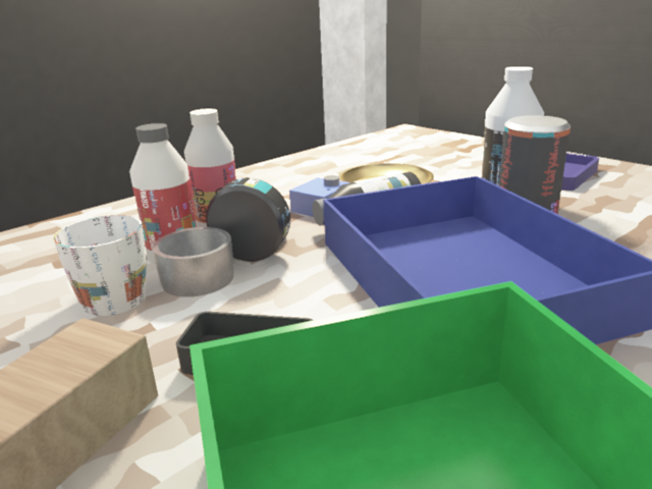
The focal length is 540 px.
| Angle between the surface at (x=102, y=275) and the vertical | 6 deg |
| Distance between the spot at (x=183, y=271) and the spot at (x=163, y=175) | 10.7 centimetres |
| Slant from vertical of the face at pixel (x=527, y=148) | 0 deg |
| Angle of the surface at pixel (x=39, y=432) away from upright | 0 deg |
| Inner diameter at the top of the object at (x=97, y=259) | 7.1 centimetres |
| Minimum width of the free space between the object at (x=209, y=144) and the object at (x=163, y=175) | 2.6 centimetres |
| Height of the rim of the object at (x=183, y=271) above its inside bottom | 3.9 centimetres |
